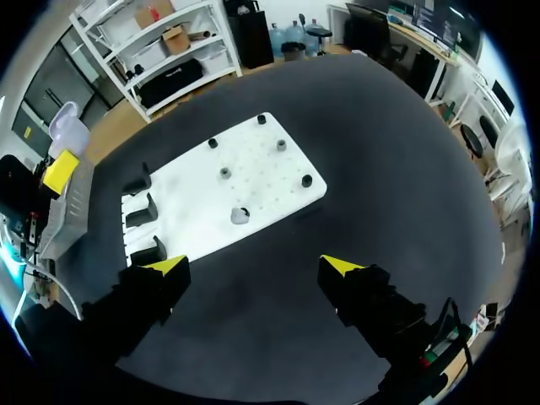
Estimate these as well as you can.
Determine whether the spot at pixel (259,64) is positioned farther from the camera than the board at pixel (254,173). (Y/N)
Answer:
Y
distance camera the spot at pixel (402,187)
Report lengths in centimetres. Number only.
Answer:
18.0
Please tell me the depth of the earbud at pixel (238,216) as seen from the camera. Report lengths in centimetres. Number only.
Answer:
16.6
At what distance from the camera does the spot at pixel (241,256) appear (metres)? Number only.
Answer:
0.189
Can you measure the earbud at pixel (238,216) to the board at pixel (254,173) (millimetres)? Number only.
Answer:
73
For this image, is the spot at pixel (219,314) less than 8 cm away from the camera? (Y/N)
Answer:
N
